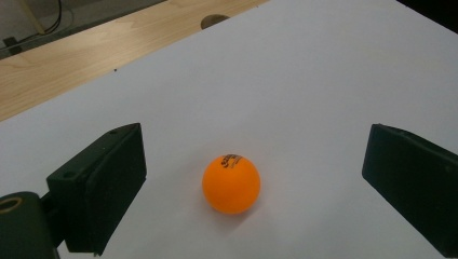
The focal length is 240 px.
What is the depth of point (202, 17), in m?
0.324
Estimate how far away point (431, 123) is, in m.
0.237
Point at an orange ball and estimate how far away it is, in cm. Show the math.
Location: (231, 182)
Edges: (231, 154), (231, 214)
Size in the image = 214 - 154 = 60 px
Real size ~ 3.9 cm
Depth = focal length * real size / size in the image = 240 * 3.9 / 60 = 15.6 cm
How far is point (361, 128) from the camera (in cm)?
22.4
